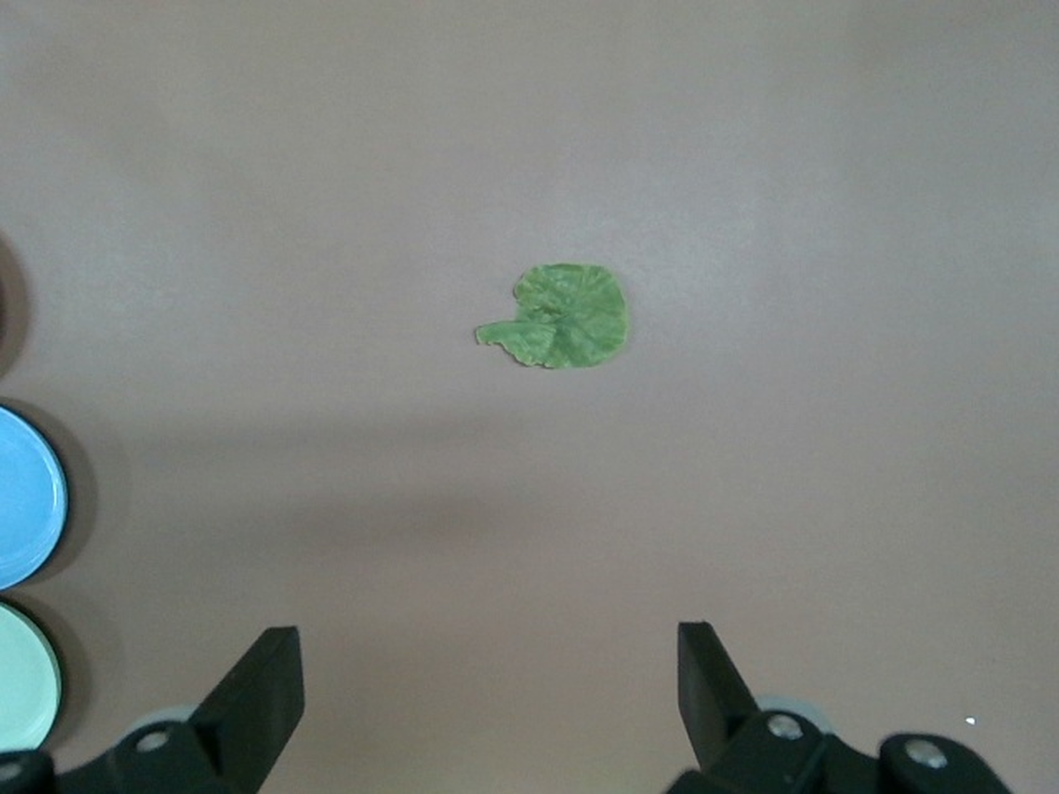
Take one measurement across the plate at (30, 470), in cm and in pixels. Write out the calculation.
True size ≈ 14.4 cm
Edges: (33, 427), (33, 571)
Size in pixels = 571 − 427 = 144 px
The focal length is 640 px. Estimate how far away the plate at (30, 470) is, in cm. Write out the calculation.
Depth = focal length × true size / size in pixels = 640 × 14.4 / 144 = 64.0 cm
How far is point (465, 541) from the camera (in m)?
0.65
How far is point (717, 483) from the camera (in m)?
0.64
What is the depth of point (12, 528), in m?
0.65
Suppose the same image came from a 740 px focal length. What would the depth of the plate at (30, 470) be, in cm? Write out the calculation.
Depth = focal length × true size / size in pixels = 740 × 14.4 / 144 = 74.0 cm
